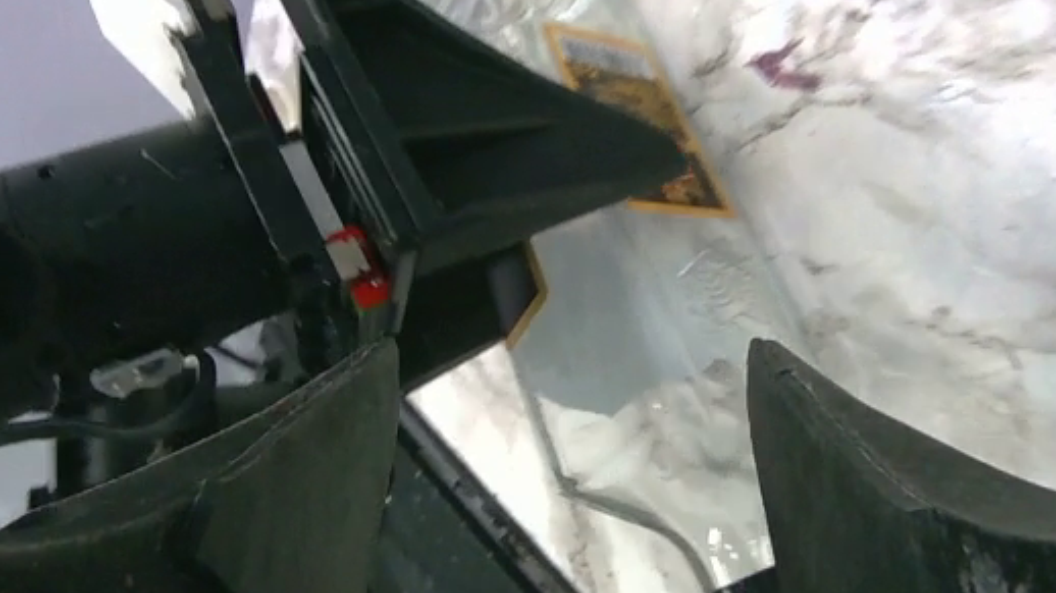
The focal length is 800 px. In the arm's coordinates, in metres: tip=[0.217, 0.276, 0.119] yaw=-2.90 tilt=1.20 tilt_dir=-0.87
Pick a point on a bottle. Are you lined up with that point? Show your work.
Bottle: pixel (661, 286)
Going straight down, the gripper lands at: (877, 353)
Error right in the image: about -0.075 m
Error up in the image: about 0.024 m
Image right, in the arm's axes = (cos(yaw), sin(yaw)) = (cos(-2.90), sin(-2.90)) = (-0.971, -0.239)
Image up, in the arm's axes = (-sin(yaw), cos(yaw)) = (0.239, -0.971)
Move = error right * image right + error up * image up = -0.075 * (-0.971, -0.239) + 0.024 * (0.239, -0.971) = (0.079, -0.005) m
New position = tip + move = (0.217, 0.276) + (0.079, -0.005) = (0.296, 0.271) m
Distance to move = sqrt(0.079^2 + (-0.005)^2) = 0.079 m
Lined up (within 0.02 m)? 0.079 >= 0.02, so no
